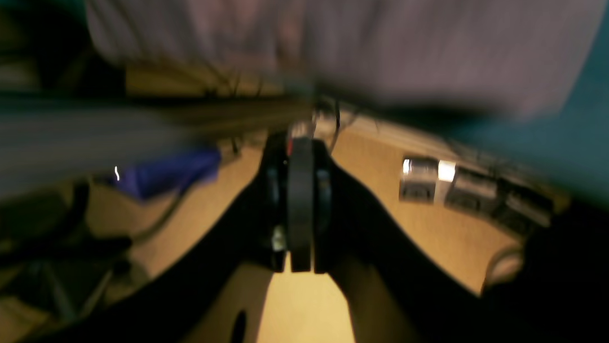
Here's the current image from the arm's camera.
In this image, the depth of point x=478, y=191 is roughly 80.6 centimeters.
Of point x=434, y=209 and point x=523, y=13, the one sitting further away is point x=434, y=209.
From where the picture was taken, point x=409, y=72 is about 12.8 centimeters away.
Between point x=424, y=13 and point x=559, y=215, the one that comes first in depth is point x=424, y=13.
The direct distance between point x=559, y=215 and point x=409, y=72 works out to 87.7 centimeters.
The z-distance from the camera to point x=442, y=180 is 82.4 centimeters.
